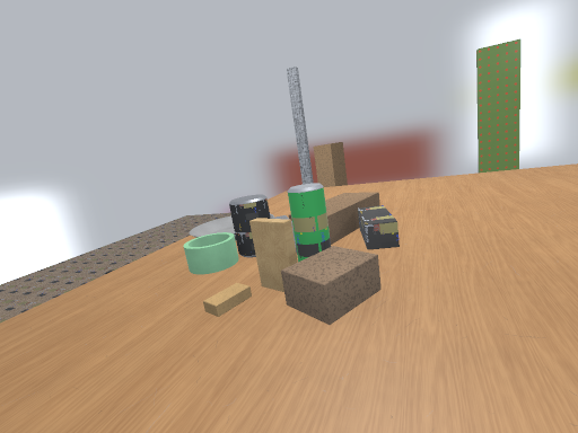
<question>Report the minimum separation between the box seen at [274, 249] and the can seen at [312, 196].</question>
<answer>3.6 centimetres</answer>
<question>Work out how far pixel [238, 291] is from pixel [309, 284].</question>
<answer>11.7 centimetres</answer>
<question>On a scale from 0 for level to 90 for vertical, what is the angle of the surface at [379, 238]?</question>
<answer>90°</answer>
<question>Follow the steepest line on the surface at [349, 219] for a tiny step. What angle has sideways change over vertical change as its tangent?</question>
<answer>0°</answer>
